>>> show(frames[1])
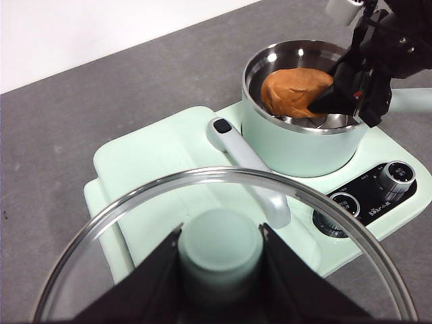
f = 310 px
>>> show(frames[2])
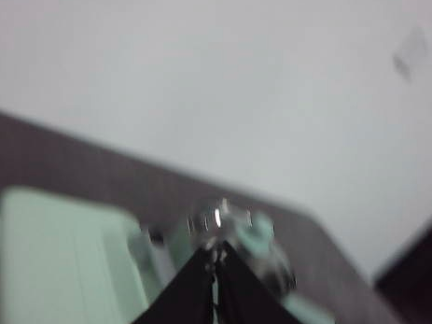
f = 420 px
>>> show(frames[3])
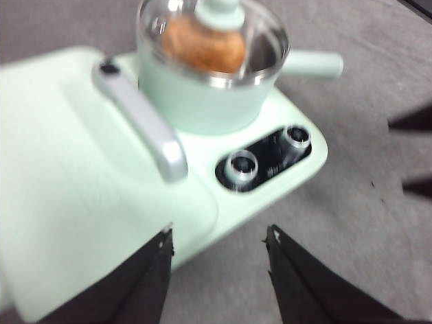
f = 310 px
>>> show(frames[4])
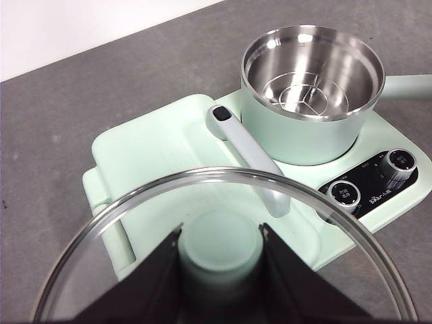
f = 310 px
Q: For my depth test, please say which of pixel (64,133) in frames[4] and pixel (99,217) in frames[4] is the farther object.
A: Pixel (64,133) in frames[4]
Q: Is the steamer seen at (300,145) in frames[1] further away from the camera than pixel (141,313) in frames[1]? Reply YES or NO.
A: YES
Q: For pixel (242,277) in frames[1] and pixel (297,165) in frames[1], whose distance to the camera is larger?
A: Pixel (297,165) in frames[1]
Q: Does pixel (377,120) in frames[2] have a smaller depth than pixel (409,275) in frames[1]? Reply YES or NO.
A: NO
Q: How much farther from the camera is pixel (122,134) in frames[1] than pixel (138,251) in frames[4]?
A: 8.7 in
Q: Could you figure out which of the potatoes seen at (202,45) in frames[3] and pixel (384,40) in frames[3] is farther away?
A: Pixel (384,40) in frames[3]
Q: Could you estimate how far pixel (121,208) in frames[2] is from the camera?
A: About 27.6 in
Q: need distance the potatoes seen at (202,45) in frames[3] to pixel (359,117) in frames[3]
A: About 12.2 in
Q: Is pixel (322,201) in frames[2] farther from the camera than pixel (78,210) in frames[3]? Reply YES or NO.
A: YES
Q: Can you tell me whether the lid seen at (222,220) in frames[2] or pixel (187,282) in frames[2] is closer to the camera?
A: Pixel (187,282) in frames[2]
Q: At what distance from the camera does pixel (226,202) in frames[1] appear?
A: About 12.8 in
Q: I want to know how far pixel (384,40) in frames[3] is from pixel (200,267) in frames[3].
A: About 24.0 in
